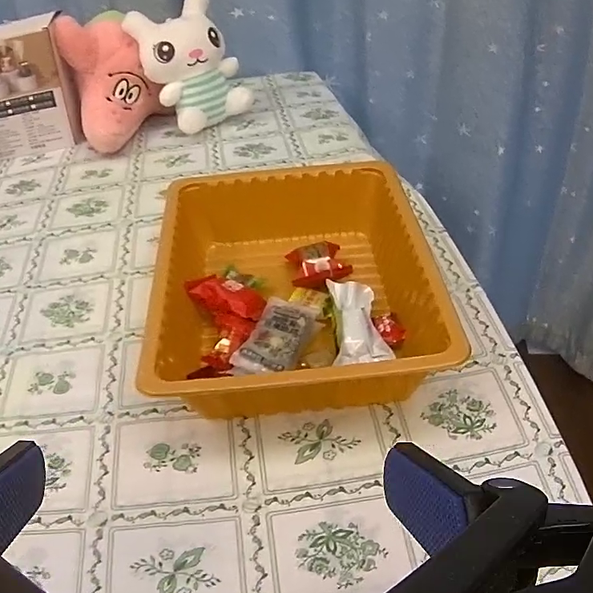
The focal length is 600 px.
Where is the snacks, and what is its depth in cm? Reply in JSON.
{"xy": [289, 318], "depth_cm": 45.5}
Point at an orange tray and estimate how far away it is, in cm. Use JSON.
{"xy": [301, 394], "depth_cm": 39.1}
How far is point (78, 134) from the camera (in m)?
0.827
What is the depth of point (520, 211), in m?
1.079
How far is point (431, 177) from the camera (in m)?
1.066
